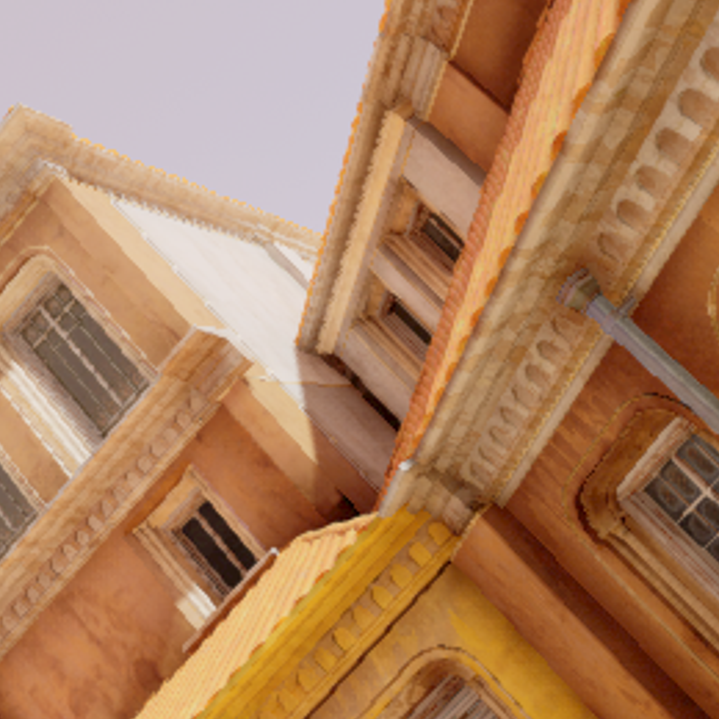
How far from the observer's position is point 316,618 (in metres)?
7.60

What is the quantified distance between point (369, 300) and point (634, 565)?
6869 mm

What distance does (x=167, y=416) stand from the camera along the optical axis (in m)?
11.3

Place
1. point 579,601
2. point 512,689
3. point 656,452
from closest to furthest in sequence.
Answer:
point 656,452
point 579,601
point 512,689

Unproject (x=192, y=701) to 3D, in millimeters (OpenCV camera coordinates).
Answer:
(-1350, 2926, 8359)

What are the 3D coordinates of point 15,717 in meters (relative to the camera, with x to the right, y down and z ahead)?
(-4.01, 4.29, 12.15)

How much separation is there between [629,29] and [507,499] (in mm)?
4038

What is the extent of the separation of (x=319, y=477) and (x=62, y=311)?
182 inches

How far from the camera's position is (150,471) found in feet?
37.4

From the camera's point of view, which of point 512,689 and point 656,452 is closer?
point 656,452

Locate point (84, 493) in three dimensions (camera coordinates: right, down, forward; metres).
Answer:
(-3.13, 1.54, 11.53)

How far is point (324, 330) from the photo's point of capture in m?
13.0

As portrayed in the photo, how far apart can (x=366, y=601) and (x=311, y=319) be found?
5.97 metres

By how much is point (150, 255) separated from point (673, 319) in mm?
8699

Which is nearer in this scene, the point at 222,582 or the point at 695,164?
the point at 695,164

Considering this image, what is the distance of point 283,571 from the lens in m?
9.34

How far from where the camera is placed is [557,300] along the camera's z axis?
5.22m

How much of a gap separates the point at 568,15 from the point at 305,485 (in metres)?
6.14

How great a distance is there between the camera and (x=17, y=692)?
479 inches

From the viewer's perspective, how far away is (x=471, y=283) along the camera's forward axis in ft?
20.9

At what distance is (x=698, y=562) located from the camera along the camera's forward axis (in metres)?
6.12

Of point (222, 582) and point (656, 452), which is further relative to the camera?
point (222, 582)

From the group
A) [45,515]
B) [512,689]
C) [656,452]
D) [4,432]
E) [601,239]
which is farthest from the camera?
[4,432]
